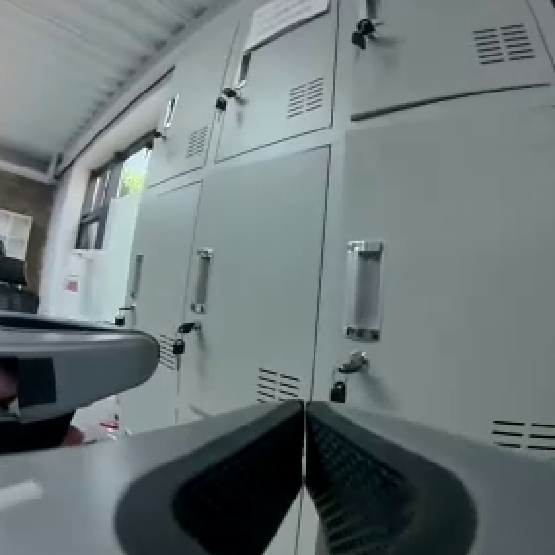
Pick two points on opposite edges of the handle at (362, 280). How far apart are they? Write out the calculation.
Physical size ≈ 10.8 cm
Edge pixels: (361, 339), (364, 242)
Size in pixels = √((364 − 361)² + (339 − 242)²) = 97 px
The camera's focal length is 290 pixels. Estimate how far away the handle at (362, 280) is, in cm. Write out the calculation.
Depth = focal length × physical size / size in pixels = 290 × 10.8 / 97 = 32.3 cm
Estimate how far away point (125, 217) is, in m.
2.645
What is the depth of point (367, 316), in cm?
31.0
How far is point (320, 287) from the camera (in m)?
0.366
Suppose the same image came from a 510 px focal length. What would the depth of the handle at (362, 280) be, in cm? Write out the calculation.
Depth = focal length × physical size / size in pixels = 510 × 10.8 / 97 = 56.8 cm
